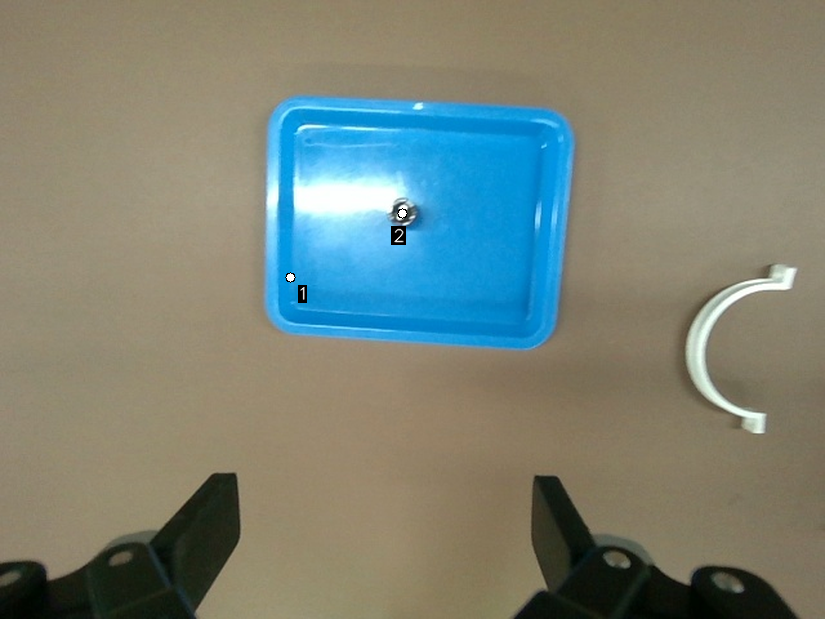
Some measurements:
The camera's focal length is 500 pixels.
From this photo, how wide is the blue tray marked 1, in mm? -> ~336 mm
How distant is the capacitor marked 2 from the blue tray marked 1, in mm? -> ~162 mm
